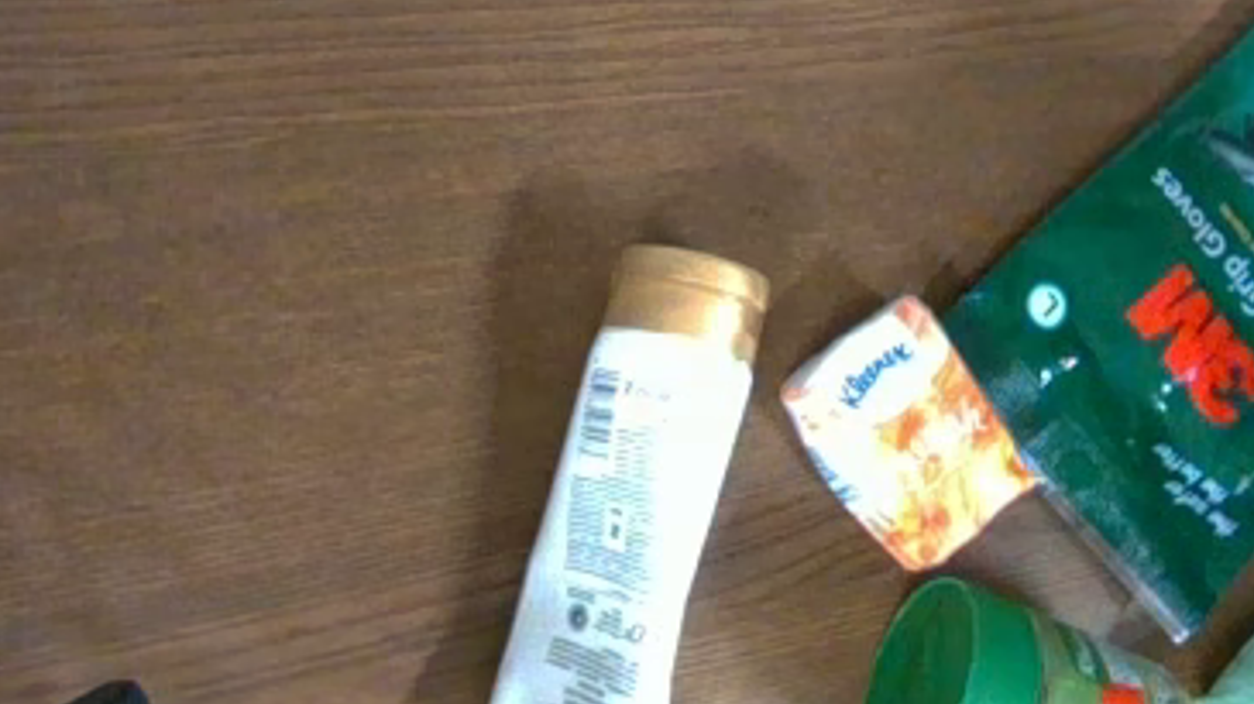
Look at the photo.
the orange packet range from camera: 35.2 centimeters
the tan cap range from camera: 32.2 centimeters
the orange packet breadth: 5.6 centimeters
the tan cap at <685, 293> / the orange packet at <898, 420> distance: 8.2 centimeters
